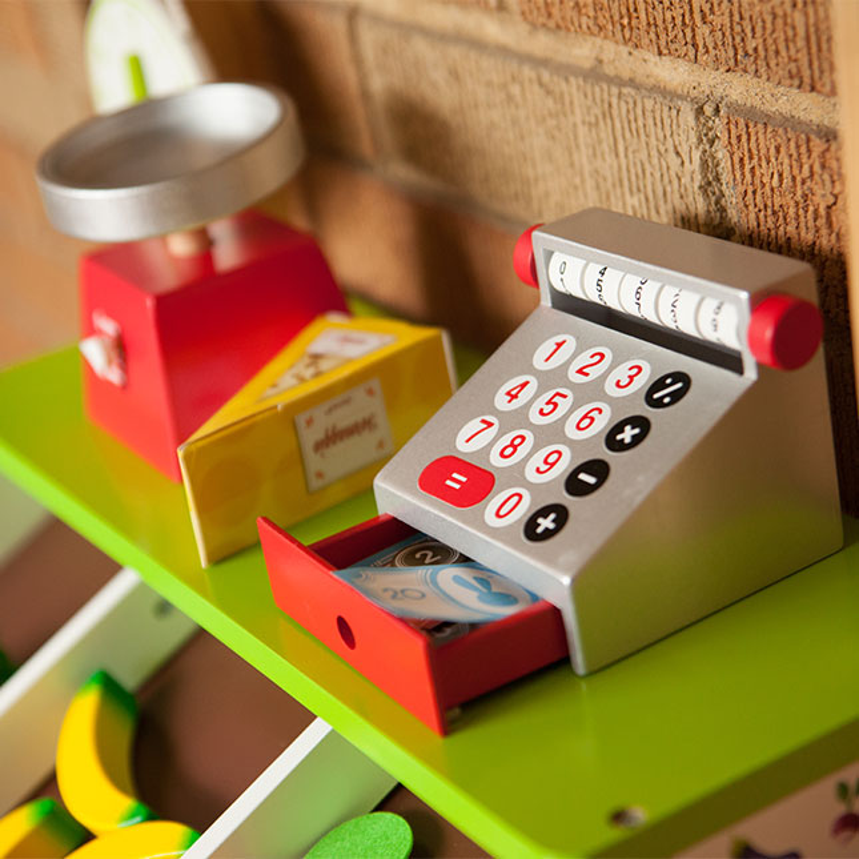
the printed label roll camera distance ... 614 mm
the play money bill @ (441, 590) depth (from camera) ... 607 mm
range the metal tray @ (172, 163) to the printed label roll @ (646, 298) ... 270 mm
depth at the toy weighing scale ... 780 mm
foreground pick, the spot at (181, 64) vs the yellow toy box ... the yellow toy box
the metal tray distance to camera ... 808 mm
the spot at (286, 304) depth ... 775 mm
